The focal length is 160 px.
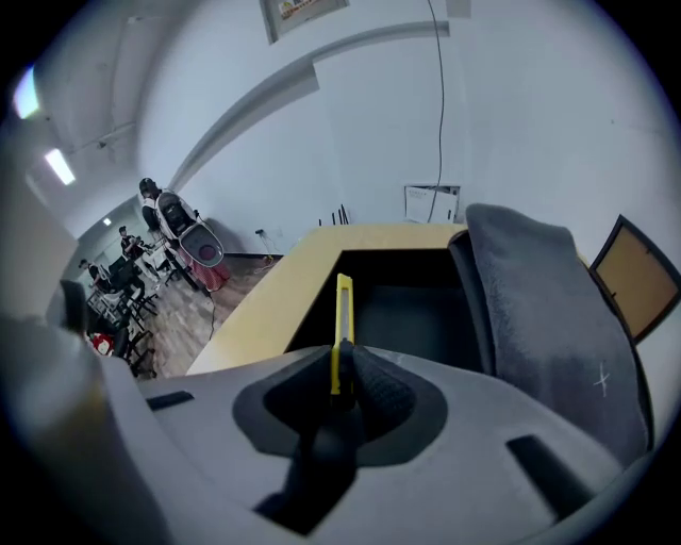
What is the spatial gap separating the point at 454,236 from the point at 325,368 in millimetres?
151

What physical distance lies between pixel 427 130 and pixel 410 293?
809 millimetres

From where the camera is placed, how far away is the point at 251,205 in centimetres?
141.0

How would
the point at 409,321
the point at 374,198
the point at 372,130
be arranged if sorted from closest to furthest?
the point at 409,321
the point at 372,130
the point at 374,198

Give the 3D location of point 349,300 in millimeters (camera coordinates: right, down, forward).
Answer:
(7, 25, 127)

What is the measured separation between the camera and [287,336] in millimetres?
173

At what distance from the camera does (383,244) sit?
10.99 inches

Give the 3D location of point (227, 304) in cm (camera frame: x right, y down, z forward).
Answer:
(-117.2, 36.7, 142.8)

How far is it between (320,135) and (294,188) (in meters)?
0.444

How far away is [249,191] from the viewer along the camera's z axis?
1297mm

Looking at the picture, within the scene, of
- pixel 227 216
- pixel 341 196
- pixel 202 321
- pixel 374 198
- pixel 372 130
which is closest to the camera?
pixel 372 130

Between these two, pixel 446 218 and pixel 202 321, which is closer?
pixel 446 218

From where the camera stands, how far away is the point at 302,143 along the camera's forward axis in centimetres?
86.6

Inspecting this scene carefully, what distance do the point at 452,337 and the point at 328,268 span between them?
0.195 meters

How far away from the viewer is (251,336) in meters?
0.182

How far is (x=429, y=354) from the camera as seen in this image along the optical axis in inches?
4.86

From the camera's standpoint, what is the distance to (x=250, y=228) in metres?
1.649

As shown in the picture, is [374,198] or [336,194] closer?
[374,198]

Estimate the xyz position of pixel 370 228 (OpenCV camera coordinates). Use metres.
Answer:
(0.066, -0.091, 0.345)

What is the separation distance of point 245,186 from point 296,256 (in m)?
1.465

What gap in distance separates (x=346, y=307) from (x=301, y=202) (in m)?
1.232

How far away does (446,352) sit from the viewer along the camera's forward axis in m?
0.119

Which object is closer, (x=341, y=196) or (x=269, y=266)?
(x=341, y=196)
